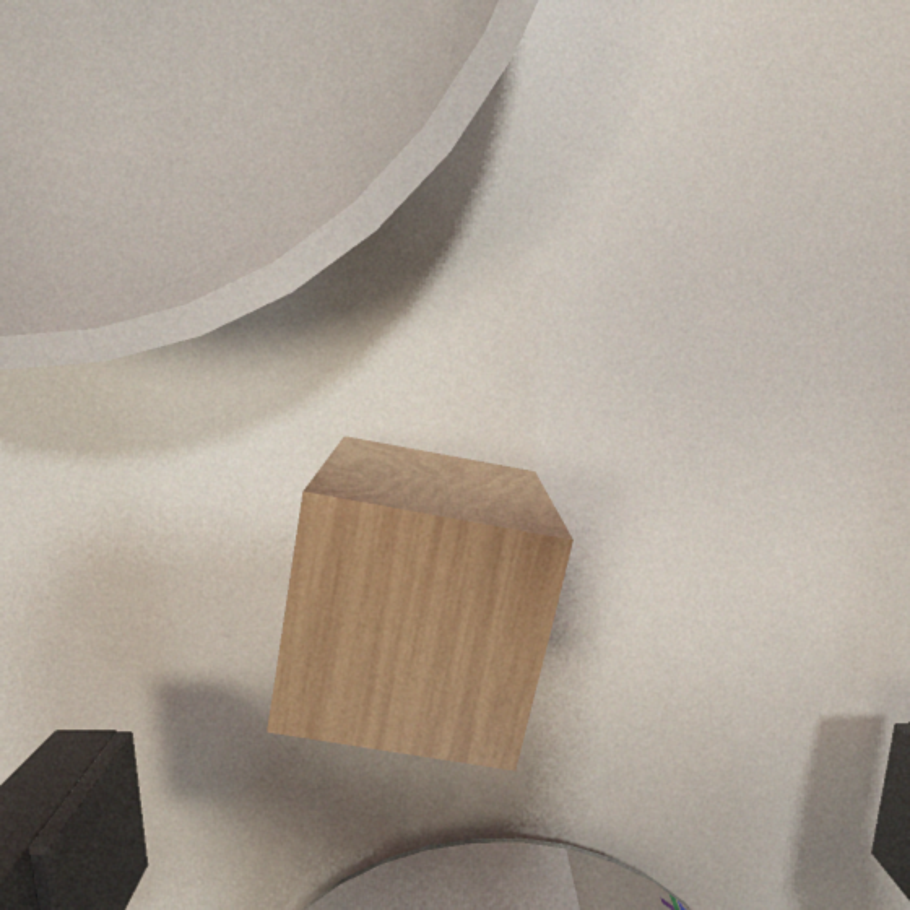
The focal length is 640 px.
| the cube side relative to gripper (left/right) | left |
| TCP correction for the spot at pixel [706, 351] (m; use signs: + is right and up) | [0.03, 0.06] |
| end effector tip to the spot at pixel [498, 216] distance (m) | 0.08 |
| the spot at pixel [257, 135] side-to-side offset from the gripper axis (m; use signs: + is right) | -0.03 |
